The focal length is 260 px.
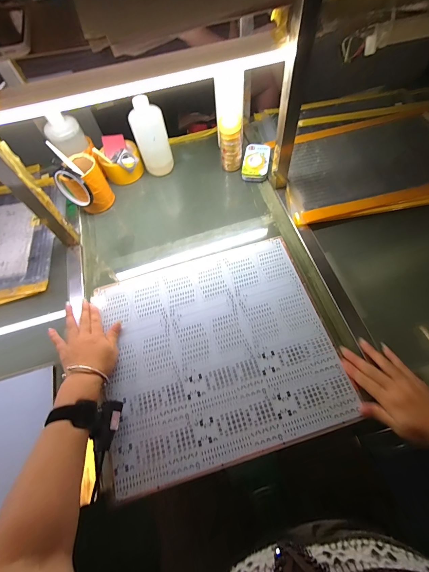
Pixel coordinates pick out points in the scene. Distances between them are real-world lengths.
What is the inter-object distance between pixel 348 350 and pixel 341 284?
0.440 ft

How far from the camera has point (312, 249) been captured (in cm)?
55.9

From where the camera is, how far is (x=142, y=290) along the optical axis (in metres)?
0.548

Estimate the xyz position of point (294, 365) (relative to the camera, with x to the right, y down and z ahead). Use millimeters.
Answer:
(139, 140, 455)

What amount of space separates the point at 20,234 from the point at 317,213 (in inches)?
27.13

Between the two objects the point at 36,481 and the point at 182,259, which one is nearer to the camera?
the point at 36,481

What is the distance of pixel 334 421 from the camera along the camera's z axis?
412mm

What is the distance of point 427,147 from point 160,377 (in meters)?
0.857

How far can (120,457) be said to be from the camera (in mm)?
412

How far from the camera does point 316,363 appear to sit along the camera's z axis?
455 mm

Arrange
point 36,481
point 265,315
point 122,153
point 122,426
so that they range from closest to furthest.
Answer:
point 36,481
point 122,426
point 265,315
point 122,153

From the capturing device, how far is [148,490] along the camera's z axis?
0.389 m

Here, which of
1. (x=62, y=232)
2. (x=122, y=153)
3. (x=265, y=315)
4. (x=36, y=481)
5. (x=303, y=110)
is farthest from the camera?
(x=303, y=110)

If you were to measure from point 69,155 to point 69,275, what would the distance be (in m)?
0.263

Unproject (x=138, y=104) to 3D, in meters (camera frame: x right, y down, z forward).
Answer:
(-0.157, -0.378, 0.563)

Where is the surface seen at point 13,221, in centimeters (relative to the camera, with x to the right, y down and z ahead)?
(-48.5, -15.4, 65.3)

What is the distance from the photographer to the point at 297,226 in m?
0.591

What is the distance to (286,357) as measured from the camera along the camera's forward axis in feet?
1.516

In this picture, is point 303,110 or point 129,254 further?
point 303,110

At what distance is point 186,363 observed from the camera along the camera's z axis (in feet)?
1.546

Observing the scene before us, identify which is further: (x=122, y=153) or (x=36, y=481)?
(x=122, y=153)

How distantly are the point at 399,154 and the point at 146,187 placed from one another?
2.219 feet

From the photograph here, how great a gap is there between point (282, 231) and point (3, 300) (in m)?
0.617
